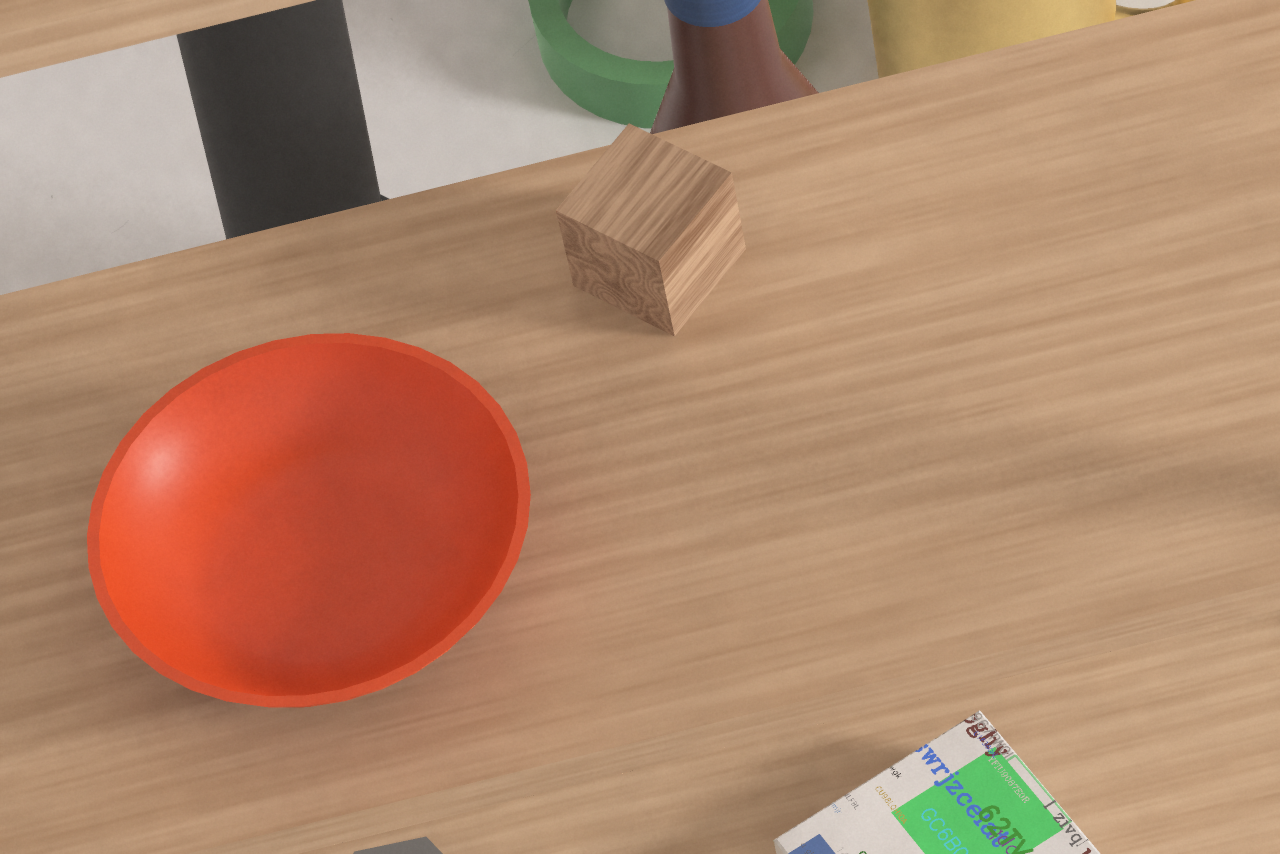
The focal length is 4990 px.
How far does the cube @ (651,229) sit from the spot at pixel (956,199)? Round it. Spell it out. eight centimetres
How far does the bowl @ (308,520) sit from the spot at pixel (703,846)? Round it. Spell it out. thirty-two centimetres
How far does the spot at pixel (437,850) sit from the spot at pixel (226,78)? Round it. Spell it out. twenty-six centimetres
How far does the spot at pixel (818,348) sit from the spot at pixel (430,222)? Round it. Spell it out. eleven centimetres
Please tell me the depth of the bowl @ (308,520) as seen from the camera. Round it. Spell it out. one hundred twenty-three centimetres
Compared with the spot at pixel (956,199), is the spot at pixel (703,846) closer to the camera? no
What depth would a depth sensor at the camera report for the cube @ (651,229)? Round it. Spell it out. one hundred twenty-three centimetres
